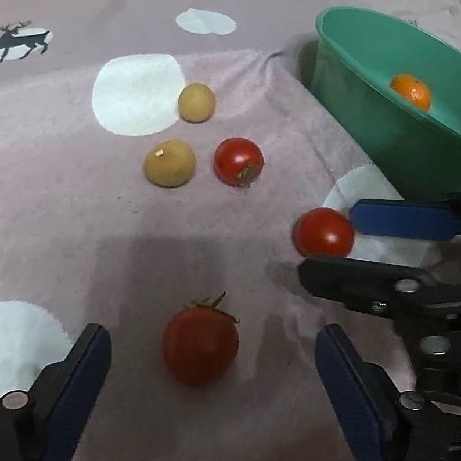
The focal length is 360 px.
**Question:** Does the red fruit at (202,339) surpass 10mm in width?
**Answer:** yes

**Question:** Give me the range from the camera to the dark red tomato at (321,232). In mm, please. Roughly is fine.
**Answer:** 173

